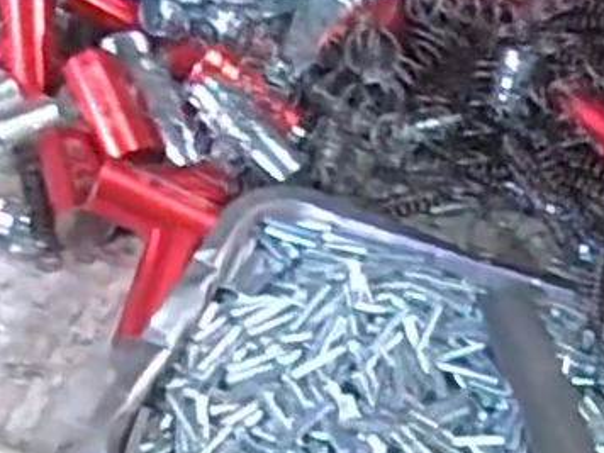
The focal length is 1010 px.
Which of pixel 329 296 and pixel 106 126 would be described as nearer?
pixel 329 296

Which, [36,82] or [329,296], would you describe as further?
[36,82]

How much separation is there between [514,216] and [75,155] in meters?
0.24

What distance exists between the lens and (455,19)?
1.774 ft

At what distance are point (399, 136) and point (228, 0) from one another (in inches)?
4.91

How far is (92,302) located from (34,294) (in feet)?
0.09

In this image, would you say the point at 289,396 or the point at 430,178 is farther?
the point at 430,178

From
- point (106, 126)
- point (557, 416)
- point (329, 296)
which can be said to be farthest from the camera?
point (106, 126)

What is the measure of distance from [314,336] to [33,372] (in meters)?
0.13

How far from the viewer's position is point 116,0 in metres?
0.60

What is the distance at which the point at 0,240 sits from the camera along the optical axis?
20.71 inches

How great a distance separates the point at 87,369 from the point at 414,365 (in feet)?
0.51

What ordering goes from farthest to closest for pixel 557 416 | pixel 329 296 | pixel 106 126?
pixel 106 126
pixel 329 296
pixel 557 416

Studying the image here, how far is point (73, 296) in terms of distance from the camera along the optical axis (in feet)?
1.69

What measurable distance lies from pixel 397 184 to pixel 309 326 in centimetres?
11.9

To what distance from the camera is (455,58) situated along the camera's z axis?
1.785 feet

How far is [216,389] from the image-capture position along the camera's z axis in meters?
0.45

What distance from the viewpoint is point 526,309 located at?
46.8 centimetres

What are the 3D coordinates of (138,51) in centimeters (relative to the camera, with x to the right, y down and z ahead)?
(-9.3, -10.0, 59.1)

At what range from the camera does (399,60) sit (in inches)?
21.21

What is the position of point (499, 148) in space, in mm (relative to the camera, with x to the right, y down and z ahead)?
(106, -42, 538)

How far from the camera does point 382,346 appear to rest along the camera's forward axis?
1.516ft

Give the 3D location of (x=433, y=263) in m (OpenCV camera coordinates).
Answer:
(0.065, 0.018, 0.492)
